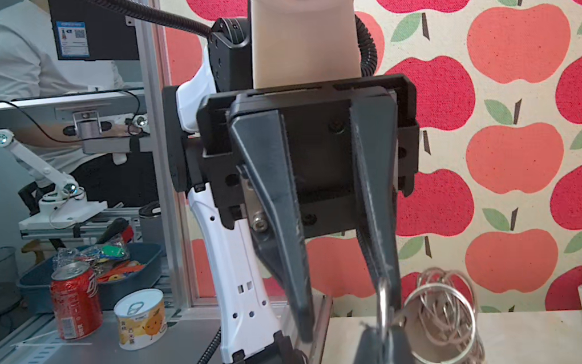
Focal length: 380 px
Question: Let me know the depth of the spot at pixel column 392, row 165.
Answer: roughly 5.6in

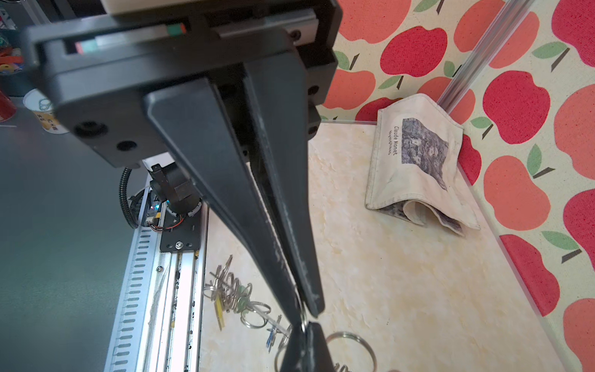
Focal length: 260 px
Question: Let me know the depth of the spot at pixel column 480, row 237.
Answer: roughly 25.0in

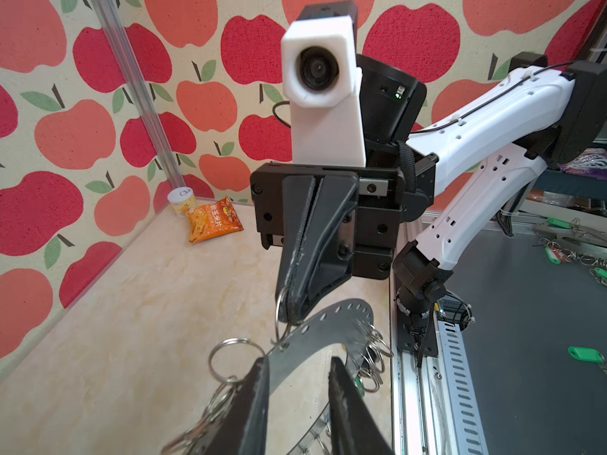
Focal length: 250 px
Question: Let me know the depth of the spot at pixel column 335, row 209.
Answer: roughly 5.3in

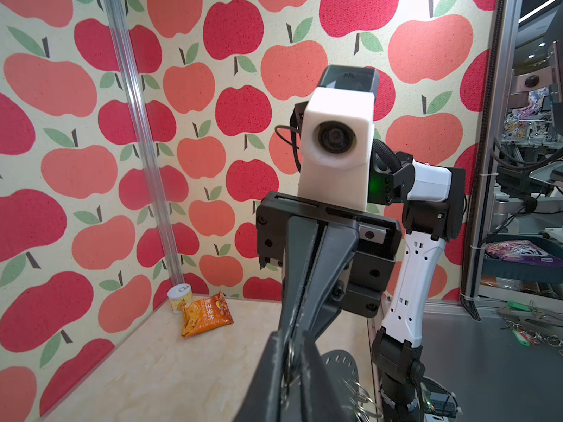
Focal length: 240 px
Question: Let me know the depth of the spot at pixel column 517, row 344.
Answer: roughly 22.3in

